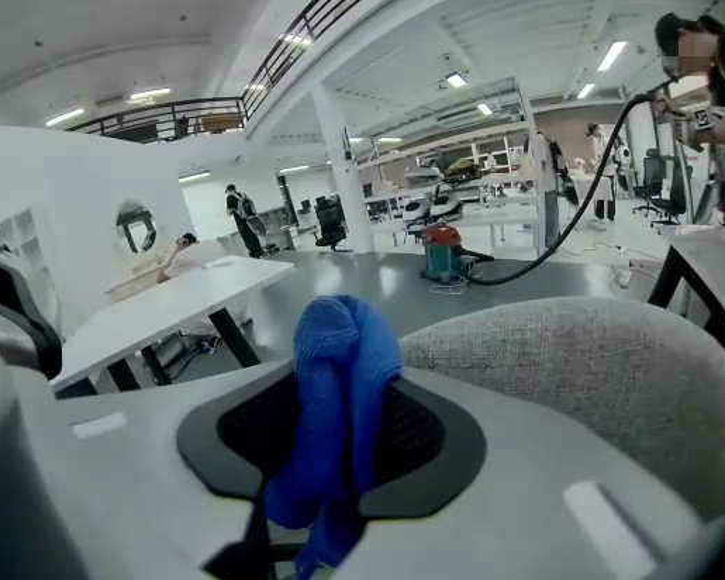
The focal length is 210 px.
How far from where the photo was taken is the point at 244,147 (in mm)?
3413

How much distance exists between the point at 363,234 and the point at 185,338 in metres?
2.332

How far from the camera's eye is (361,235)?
2.736 m

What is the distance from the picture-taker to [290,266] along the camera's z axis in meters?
0.471

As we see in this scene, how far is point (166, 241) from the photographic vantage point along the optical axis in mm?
1790

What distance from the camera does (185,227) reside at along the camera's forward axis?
1937 millimetres

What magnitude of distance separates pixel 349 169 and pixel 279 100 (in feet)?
5.712

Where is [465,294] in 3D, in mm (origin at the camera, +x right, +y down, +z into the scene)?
(757, 48, 1521)

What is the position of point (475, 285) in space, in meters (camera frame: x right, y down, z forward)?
(0.886, -0.023, 1.605)

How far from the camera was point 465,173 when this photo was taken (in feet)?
5.389

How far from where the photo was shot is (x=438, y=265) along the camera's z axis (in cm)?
166.7

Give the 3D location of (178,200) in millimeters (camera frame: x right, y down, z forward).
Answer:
(-2171, -1009, 1822)

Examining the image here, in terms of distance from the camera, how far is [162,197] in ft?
5.486

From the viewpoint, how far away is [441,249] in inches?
62.60
